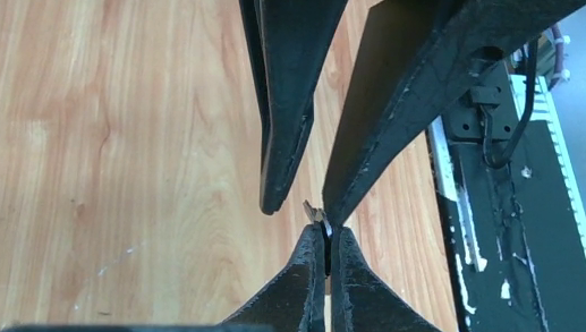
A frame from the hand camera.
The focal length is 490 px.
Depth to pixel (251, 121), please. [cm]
It's 38.7 cm away.
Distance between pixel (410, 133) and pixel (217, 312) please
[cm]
Straight line: 23.6 cm.
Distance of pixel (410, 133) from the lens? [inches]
Estimated at 5.1 in.
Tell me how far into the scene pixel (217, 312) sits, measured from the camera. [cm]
Depth: 32.5 cm.
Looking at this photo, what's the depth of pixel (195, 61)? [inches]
Somewhere near 15.8 in.
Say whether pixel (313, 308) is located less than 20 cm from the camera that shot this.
Yes
